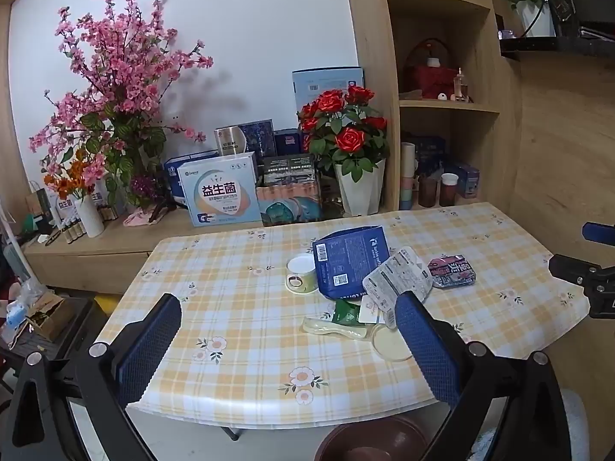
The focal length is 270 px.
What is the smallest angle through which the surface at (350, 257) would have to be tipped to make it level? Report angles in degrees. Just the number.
33
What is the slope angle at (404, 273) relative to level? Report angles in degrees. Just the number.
36
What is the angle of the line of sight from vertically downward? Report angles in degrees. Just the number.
60
